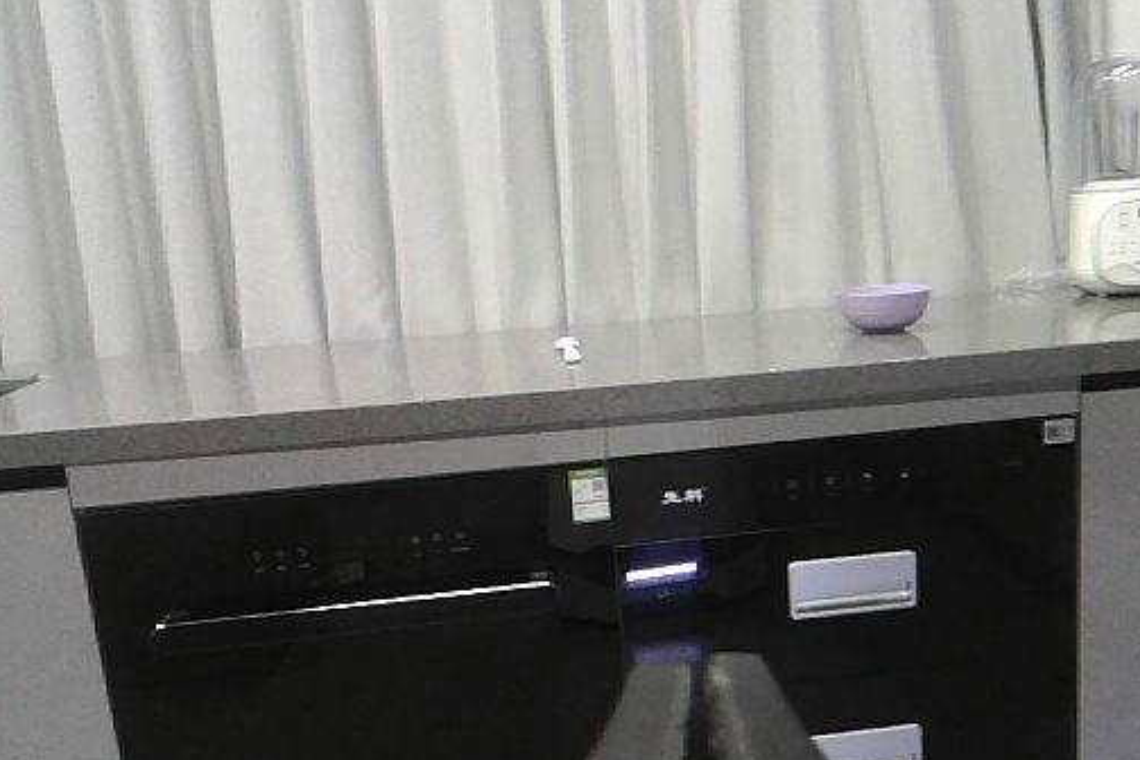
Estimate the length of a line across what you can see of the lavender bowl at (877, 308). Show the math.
True size: about 11.3 cm
Endpoints: (842, 308), (926, 308)
Apparent size = 926 - 842 = 84 px
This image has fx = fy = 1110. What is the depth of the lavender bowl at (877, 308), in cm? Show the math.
Distance from the camera = focal length * true size / apparent size = 1110 * 11.3 / 84 = 149.3 cm
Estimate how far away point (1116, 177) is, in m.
1.835
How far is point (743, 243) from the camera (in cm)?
190.4
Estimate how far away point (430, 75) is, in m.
1.799
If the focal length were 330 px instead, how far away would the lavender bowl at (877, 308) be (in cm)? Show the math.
Distance from the camera = focal length * true size / apparent size = 330 * 11.3 / 84 = 44.4 cm
